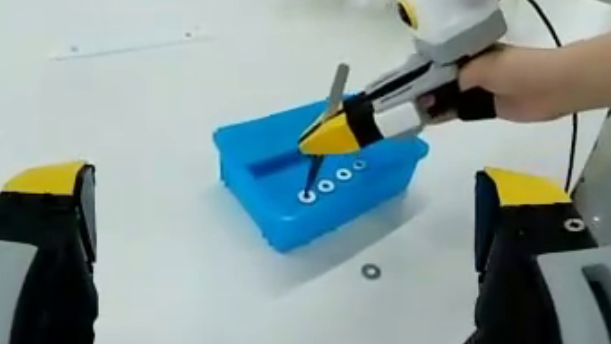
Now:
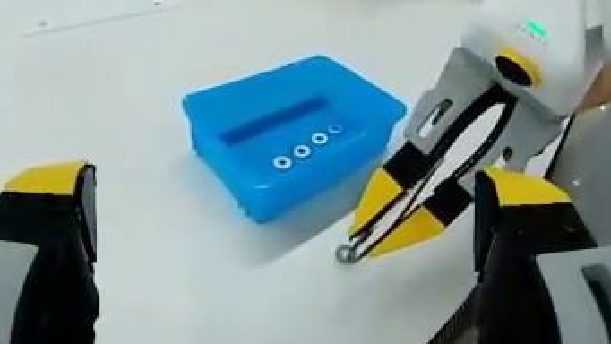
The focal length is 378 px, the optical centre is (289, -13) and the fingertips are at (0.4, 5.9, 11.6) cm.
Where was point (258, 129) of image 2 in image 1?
[286, 163]
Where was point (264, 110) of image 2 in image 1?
[291, 144]
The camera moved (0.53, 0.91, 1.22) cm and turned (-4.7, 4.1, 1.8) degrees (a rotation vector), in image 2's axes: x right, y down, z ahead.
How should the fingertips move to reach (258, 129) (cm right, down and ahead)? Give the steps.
In image 1: (286, 163)
Lens distortion: too large to triangulate
Estimated depth ≈ 34.6 cm
Right of the camera ≈ -3.0 cm
Down from the camera ≈ 13.7 cm
Offset = (right, down, depth) - fingertips = (-3.0, 13.7, 34.6) - (0.4, 5.9, 11.6) = (-3.4, 7.8, 23.0) cm
Would the fingertips close on that exact spot? no
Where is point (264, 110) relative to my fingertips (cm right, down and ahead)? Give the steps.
In image 1: (291, 144)
Lens distortion: small
Corrected for the turn = (291, 144) rotated by (4.7, -4.1, -1.8) degrees = (269, 109)
Shift in x = 269 - 264 = 5 px, too small to triangulate
Estimated depth ≈ 36.1 cm
Right of the camera ≈ -2.5 cm
Down from the camera ≈ 12.2 cm
Offset = (right, down, depth) - fingertips = (-2.5, 12.2, 36.1) - (0.4, 5.9, 11.6) = (-2.9, 6.3, 24.5) cm
Would the fingertips close on that exact spot? no
